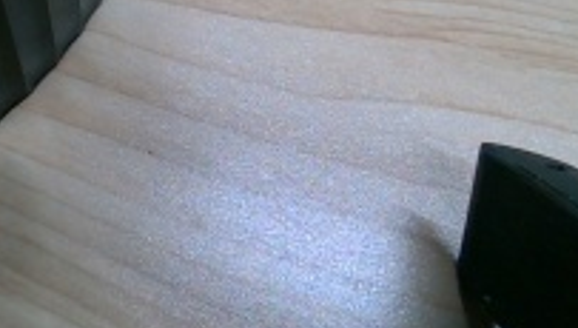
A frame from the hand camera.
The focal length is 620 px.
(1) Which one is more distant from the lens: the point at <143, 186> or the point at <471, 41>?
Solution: the point at <471, 41>
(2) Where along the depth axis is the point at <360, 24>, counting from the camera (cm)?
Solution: 13.1 cm
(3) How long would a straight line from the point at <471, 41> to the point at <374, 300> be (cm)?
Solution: 5.9 cm
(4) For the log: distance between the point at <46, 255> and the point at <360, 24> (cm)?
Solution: 7.7 cm
